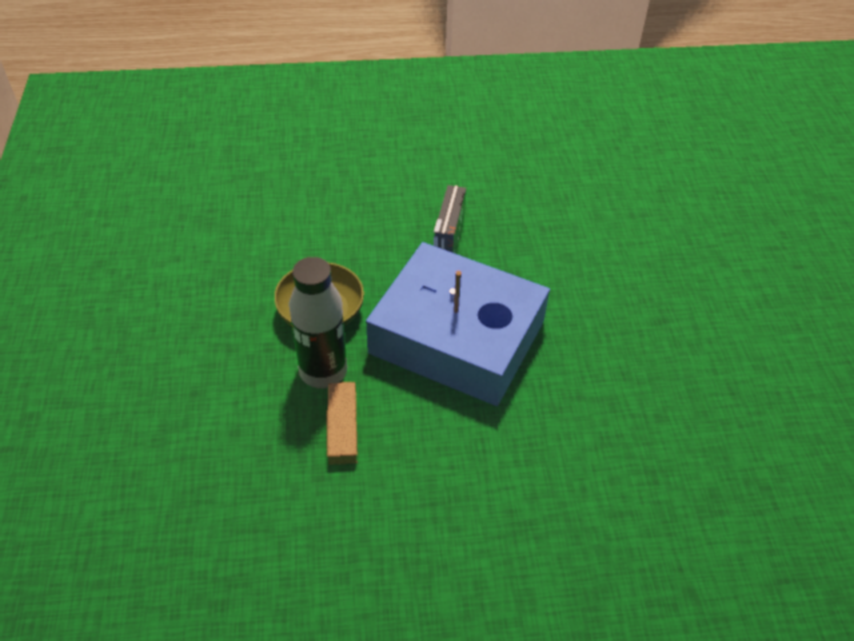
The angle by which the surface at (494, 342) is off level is 0 degrees.
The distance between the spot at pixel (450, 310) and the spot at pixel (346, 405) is 13cm.
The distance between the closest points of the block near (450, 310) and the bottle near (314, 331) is 2cm.
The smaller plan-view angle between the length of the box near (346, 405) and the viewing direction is 5 degrees.
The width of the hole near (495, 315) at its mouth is 3cm.
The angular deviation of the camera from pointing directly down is 40 degrees.
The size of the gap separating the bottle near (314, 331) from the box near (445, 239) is 15cm.
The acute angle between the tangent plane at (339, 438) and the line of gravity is 90 degrees.
